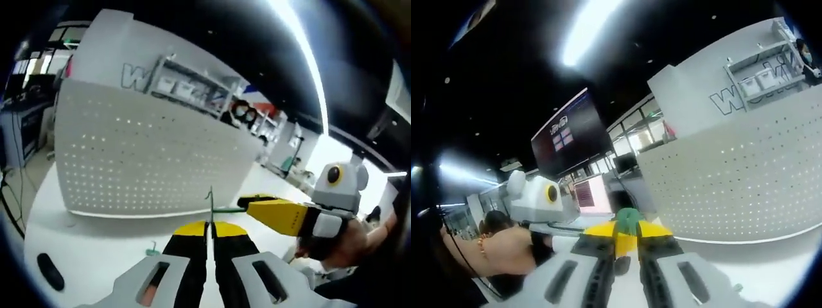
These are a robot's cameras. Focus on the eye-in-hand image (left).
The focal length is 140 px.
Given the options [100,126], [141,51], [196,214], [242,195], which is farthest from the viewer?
[141,51]

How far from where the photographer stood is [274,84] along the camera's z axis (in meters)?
3.061

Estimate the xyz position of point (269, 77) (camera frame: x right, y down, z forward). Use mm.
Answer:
(1608, -2060, 2871)

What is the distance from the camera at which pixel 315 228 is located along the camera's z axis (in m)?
0.074

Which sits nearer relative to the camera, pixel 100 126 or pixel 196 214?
pixel 100 126

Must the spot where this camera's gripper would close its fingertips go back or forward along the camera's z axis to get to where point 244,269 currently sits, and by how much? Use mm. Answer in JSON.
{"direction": "back", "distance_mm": 77}

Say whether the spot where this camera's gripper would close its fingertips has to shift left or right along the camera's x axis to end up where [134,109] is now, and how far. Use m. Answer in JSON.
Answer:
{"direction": "left", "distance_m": 0.154}

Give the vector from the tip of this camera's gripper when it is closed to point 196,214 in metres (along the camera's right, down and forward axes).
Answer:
(-0.046, 0.190, 0.409)

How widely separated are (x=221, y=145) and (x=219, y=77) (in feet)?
10.338

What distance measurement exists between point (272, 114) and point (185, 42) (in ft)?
12.449

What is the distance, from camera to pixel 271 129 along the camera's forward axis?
4.399 m

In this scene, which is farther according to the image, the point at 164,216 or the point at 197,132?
the point at 164,216

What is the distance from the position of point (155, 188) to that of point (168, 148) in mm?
131

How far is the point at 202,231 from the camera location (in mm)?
88

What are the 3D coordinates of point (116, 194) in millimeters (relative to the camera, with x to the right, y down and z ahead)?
(-254, 106, 309)

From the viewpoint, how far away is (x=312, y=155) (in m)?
4.245

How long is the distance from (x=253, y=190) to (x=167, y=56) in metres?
2.177

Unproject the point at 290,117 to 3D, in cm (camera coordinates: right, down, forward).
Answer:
(337.9, -162.5, 467.4)

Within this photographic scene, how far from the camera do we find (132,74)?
192.7 cm

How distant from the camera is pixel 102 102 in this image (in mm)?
202

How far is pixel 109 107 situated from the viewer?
0.216 m

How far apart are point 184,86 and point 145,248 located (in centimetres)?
225.2

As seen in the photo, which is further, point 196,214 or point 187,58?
point 187,58

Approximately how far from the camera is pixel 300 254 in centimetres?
9.9

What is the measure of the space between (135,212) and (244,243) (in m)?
0.418

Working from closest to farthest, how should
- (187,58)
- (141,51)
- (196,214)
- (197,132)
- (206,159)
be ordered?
(197,132) < (206,159) < (196,214) < (141,51) < (187,58)

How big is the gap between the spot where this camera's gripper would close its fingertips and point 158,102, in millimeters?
252
